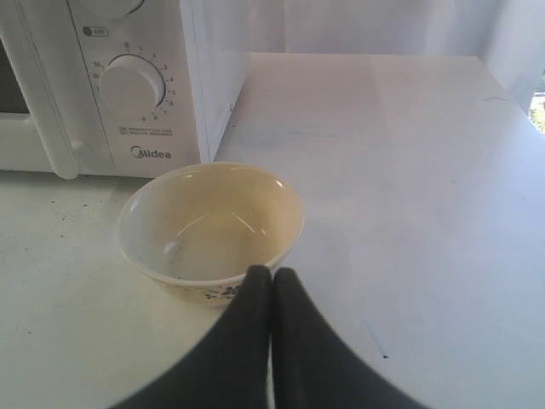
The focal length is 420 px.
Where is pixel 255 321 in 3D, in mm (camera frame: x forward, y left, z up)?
(86, 3, -28)

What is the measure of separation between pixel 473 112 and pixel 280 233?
361 millimetres

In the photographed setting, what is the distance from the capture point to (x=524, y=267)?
1.087 feet

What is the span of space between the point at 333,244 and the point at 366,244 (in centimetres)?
2.8

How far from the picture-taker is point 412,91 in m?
0.594

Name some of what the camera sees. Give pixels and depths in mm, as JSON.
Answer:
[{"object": "microwave", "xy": [184, 102], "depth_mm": 344}]

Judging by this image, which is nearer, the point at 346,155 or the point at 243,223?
the point at 243,223

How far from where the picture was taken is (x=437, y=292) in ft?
1.025

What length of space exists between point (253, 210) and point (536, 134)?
0.367 meters

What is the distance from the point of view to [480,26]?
71.8cm

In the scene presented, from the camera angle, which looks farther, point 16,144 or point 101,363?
point 16,144

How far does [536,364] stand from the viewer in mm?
267

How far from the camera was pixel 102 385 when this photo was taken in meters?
0.260

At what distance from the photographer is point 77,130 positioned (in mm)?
363

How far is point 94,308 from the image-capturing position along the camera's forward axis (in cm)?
30.5

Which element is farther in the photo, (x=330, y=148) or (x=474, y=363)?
(x=330, y=148)

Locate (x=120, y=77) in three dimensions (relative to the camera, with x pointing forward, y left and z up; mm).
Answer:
(316, 113, 82)

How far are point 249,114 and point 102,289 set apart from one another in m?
0.300
